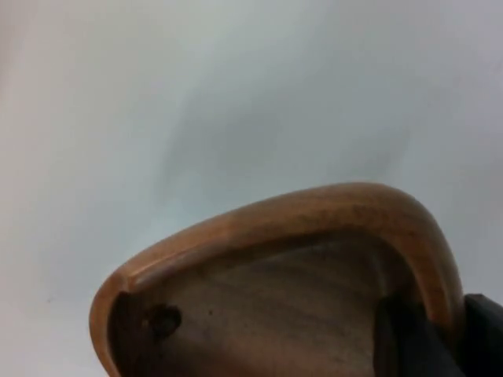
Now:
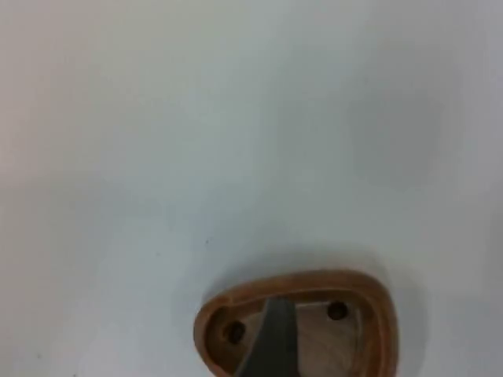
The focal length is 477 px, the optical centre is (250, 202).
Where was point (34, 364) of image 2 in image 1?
[63, 306]
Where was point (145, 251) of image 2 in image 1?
[206, 214]
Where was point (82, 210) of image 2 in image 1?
[138, 153]
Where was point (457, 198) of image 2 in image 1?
out of view
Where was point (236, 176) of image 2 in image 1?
[327, 153]
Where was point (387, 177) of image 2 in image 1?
[493, 191]
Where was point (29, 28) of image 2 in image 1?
out of view
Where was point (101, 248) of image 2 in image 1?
[156, 200]
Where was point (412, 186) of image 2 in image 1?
out of view
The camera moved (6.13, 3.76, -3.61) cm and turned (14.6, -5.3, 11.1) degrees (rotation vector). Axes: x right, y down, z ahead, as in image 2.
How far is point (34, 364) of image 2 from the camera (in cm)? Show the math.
Same point in image 1: (63, 306)
Lens distortion: small
Without the rotation = (63, 306) rotated by (-14.6, 5.3, -11.1) degrees = (133, 472)
Shift in y = 472 − 364 = 108 px
Pixels from centre = 472 − 202 = 270 px
Depth = (focal length × move down − pixels from centre × move ahead) ÷ shift = (477 × 3.76 − 270 × (-3.61)) ÷ 108 = (1793.52 − (-974.7)) ÷ 108 = 2768.22 ÷ 108 = 25.6 cm
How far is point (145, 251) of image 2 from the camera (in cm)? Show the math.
Same point in image 1: (206, 214)
Lens distortion: small
Without the rotation = (206, 214) rotated by (-14.6, 5.3, -11.1) degrees = (265, 343)
Shift in x = 265 − 145 = 120 px
Pixels from centre = 265 − 250 = 15 px
Depth = (focal length × move right − pixels from centre × move ahead) ÷ shift = (477 × 6.13 − 15 × (-3.61)) ÷ 120 = (2924.01 − (-54.15)) ÷ 120 = 2978.16 ÷ 120 = 24.8 cm
